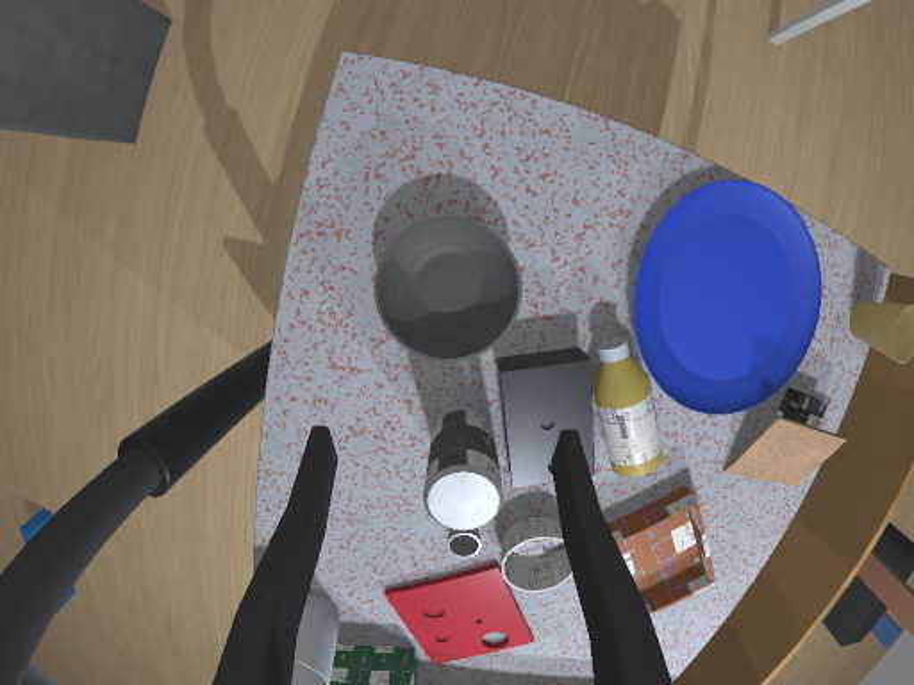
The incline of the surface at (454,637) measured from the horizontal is 2°.
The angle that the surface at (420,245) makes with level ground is 48°.
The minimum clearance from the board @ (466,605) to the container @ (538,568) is 12 mm.
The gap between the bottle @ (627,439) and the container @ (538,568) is 92 mm.
